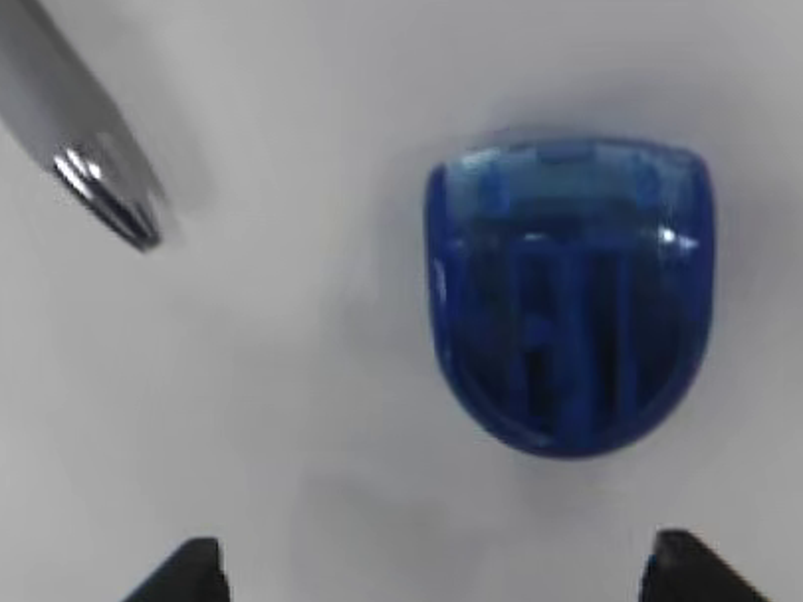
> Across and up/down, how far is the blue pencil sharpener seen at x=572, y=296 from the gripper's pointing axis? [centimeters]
Right 1.9 centimeters, then up 2.9 centimeters.
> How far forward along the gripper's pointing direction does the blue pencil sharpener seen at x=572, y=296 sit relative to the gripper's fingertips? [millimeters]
Roughly 17 millimeters.
